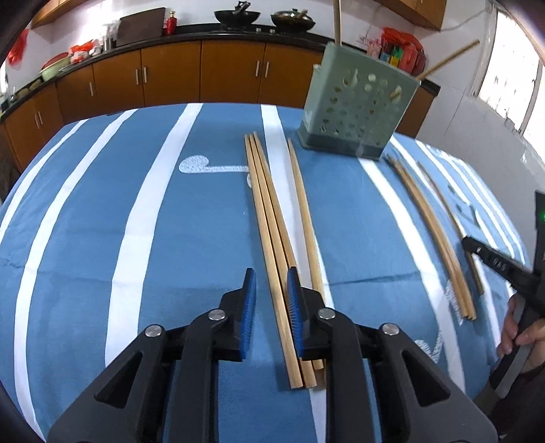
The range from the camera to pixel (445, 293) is six inches.
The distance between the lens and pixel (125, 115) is eleven inches.
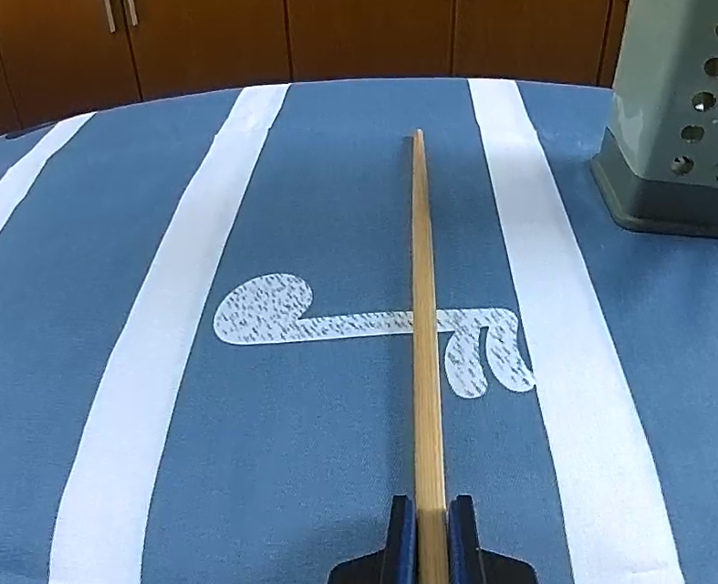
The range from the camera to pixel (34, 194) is ten inches.
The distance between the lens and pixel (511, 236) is eight inches.
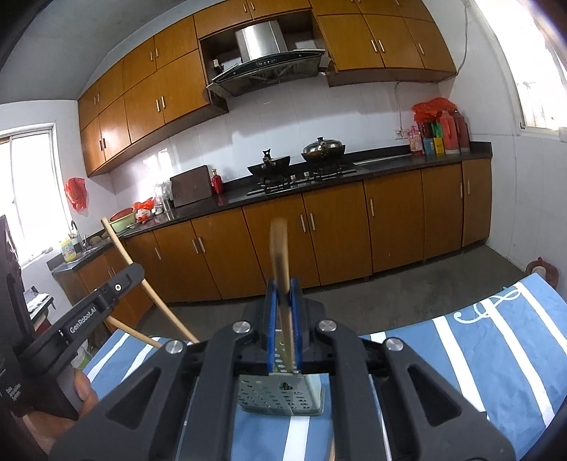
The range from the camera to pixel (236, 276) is fifty-eight inches.
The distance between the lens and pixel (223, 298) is sixty-two inches.
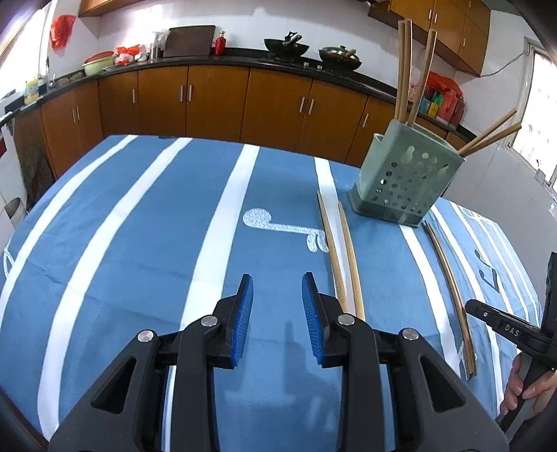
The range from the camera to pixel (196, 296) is six inches.
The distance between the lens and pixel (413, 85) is fifty-four inches.
